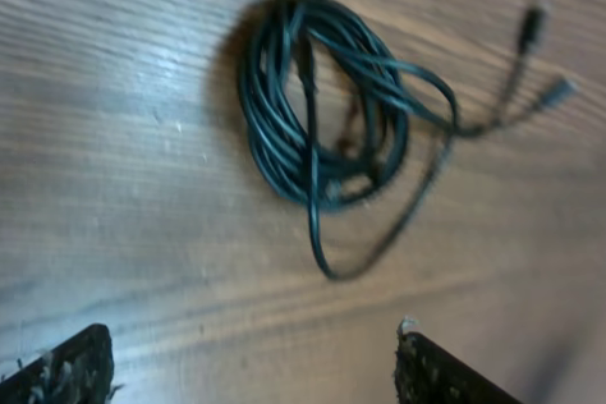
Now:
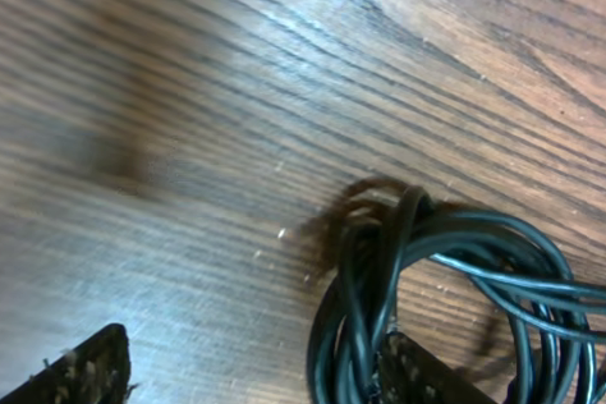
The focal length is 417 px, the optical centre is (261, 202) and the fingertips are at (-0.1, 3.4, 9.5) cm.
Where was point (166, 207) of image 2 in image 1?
[98, 122]
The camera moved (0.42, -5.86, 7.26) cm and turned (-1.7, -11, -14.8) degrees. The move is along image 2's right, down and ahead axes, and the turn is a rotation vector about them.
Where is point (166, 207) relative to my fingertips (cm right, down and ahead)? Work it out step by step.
Same point in image 1: (98, 122)
Lens distortion: small
Corrected for the turn = (98, 122) rotated by (1.7, 11, 14.8) degrees = (209, 86)
Shift in y = 86 - 207 = -121 px
Pixels from centre = 86 - 202 = -116 px
Depth = (focal length × move down - pixels from centre × move ahead) / shift = (417 × (-5.86) - (-116) × 7.26) / (-121) = (-2443.62 - (-842.16)) / (-121) = -1601.46 / (-121) = 13.2 cm
Right of the camera = (x - centre x) × depth / focal length = (166 - 261) × 13.2 / 417 = -3.0 cm
Down from the camera = (y - centre y) × depth / focal length = (207 - 202) × 13.2 / 417 = 0.2 cm
From the fingertips = (right, down, depth) - fingertips = (-3.0, 0.2, 13.2) - (-0.1, 3.4, 9.5) = (-2.9, -3.2, 3.7) cm
Between the fingers? no
